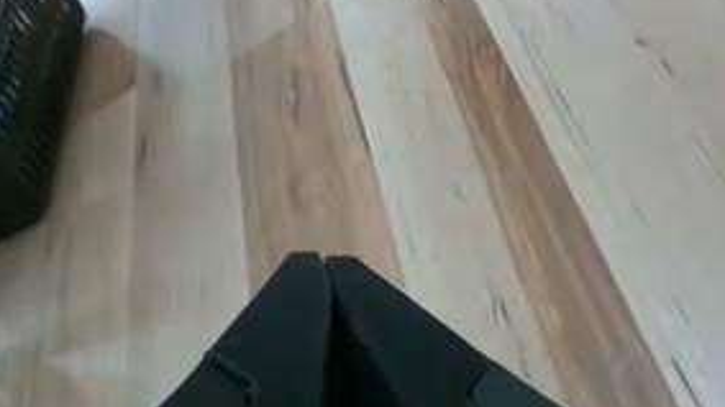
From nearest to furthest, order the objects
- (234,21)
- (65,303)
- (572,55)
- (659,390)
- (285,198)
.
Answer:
1. (659,390)
2. (572,55)
3. (285,198)
4. (65,303)
5. (234,21)

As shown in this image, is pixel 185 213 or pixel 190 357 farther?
pixel 185 213

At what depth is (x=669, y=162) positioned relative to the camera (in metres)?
0.193

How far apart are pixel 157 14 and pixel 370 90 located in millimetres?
147

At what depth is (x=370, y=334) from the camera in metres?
0.081

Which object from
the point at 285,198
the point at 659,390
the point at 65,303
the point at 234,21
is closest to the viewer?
the point at 659,390

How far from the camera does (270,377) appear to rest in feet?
0.233

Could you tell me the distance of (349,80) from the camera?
264 mm

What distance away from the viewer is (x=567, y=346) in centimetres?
18.0

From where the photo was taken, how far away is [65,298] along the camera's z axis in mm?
272

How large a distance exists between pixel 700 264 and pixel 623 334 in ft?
0.067

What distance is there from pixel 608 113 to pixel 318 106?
93 millimetres

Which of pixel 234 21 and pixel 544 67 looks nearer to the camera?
pixel 544 67

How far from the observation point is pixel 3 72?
11.77 inches

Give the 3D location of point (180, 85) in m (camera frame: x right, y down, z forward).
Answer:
(-0.071, -0.046, 0.314)

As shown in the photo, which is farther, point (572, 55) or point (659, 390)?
point (572, 55)

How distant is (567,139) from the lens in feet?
0.691

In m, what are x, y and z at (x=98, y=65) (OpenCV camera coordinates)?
(-0.118, -0.062, 0.358)

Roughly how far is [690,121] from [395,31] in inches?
3.98

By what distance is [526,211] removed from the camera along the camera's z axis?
20.4 centimetres

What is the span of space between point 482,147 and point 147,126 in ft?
0.468

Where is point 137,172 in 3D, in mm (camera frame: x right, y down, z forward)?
(-82, -11, 292)

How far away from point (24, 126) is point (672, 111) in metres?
0.229
